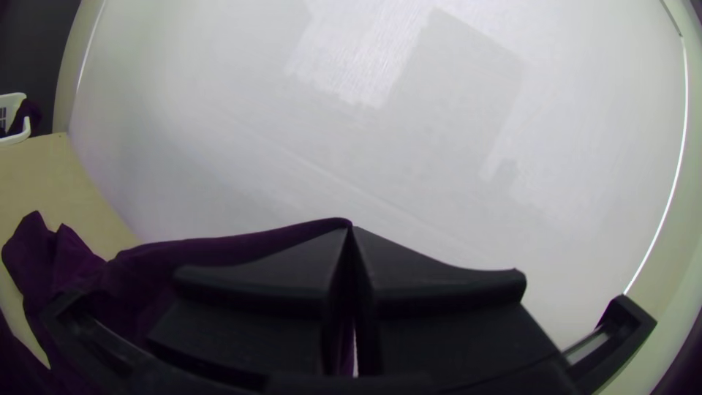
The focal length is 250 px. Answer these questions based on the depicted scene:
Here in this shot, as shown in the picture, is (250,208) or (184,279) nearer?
(184,279)

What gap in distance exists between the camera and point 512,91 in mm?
299

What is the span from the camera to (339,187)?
0.352 metres

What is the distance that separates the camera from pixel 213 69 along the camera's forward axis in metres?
0.351

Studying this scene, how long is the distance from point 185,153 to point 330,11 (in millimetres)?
341

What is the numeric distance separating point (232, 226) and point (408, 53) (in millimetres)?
386

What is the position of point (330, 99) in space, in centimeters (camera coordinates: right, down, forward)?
(-2.8, -9.5, 33.6)

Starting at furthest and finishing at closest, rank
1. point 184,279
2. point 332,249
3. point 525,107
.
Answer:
point 525,107, point 332,249, point 184,279

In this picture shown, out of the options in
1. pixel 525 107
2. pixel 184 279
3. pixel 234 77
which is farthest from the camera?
pixel 234 77

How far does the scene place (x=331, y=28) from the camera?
1.050 feet

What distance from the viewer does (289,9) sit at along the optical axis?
32.2 cm

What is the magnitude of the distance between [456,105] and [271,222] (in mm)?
323

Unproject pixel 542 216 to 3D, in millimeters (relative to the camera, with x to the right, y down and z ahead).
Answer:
(310, 80, 317)

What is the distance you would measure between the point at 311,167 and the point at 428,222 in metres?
0.186

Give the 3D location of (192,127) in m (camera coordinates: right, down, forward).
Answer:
(-0.276, -0.070, 0.370)

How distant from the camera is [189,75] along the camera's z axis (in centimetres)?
35.8

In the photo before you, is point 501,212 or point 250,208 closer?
point 501,212

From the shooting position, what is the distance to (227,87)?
1.156 ft

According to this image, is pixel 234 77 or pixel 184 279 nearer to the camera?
pixel 184 279

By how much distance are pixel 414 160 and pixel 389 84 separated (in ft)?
0.356

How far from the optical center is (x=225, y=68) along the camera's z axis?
13.70 inches

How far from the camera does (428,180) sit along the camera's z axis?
0.335 metres

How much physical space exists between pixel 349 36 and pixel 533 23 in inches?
11.84
